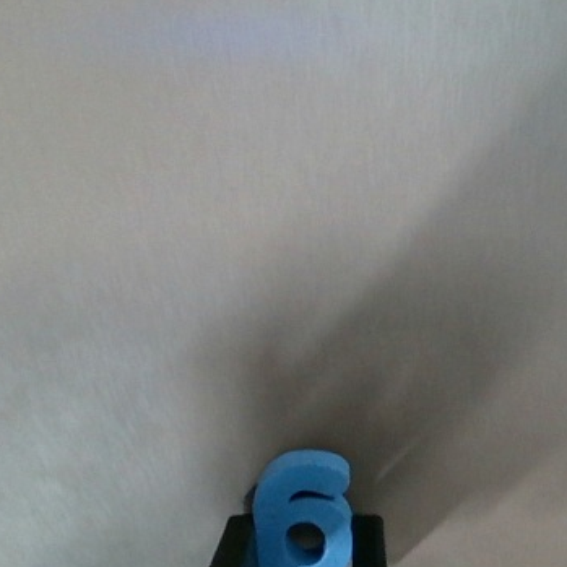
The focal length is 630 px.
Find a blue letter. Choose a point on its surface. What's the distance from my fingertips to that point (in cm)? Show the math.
Where the fingertips would meet: pixel (304, 546), depth ≈ 16.4 cm
Blue letter: pixel (304, 517), depth ≈ 14.9 cm
Forward = object depth - fingertip depth = 14.9 - 16.4 = -1.5 cm
Right of the fingertips ≈ 0.1 cm
Down from the fingertips ≈ -1.2 cm
Straight-line distance = sqrt(forward^2 + right^2 + down^2) = sqrt((-1.5)^2 + 0.1^2 + (-1.2)^2) = 1.9 cm
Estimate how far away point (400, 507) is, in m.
0.161
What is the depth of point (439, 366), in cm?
15.3
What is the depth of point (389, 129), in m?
0.141
